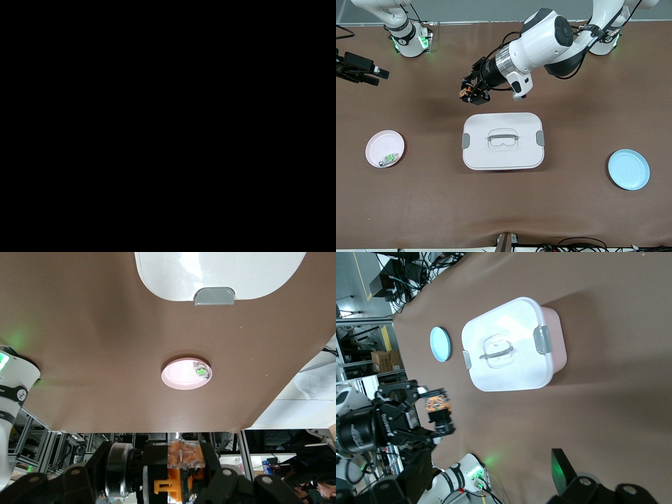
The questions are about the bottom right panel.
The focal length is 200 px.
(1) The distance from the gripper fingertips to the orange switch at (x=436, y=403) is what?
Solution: 18.6 cm in a straight line.
